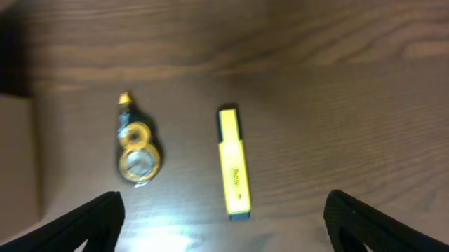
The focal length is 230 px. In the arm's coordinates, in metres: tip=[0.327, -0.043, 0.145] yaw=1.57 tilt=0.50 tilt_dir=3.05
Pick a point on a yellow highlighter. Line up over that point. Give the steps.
Yellow highlighter: at (236, 185)
Spot straight below the gripper: (216, 166)
Offset right in the picture ≈ 0.020 m
Offset up in the picture ≈ -0.017 m
Picture right, in the arm's axes = (cos(yaw), sin(yaw)) = (cos(1.57), sin(1.57)) = (0.001, 1.000)
Picture up, in the arm's axes = (-sin(yaw), cos(yaw)) = (-1.000, 0.001)
Move = offset right · picture right + offset up · picture up = 0.020 · (0.001, 1.000) + (-0.017) · (-1.000, 0.001) = (0.017, 0.020) m
New position = tip + move = (0.327, -0.043) + (0.017, 0.020) = (0.344, -0.023) m
Distance to move = √(0.017² + 0.020²) = 0.026 m
Lined up already (within 0.02 m)? 0.026 ≥ 0.02, so no
